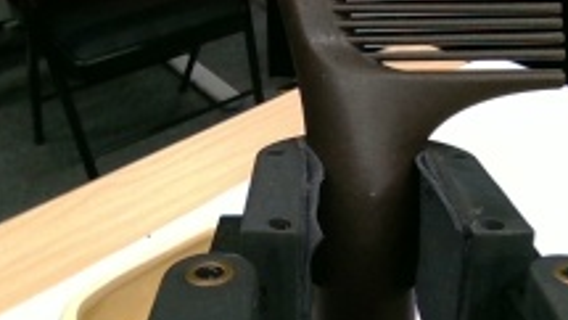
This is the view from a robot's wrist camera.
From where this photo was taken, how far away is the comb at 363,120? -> roughly 0.098 metres
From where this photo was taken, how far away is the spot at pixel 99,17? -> roughly 1.144 metres
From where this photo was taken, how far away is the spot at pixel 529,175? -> roughly 0.434 metres
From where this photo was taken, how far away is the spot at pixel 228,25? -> roughly 1.201 metres
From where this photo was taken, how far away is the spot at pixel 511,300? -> roughly 0.075 metres
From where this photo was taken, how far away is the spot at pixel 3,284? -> roughly 0.378 metres
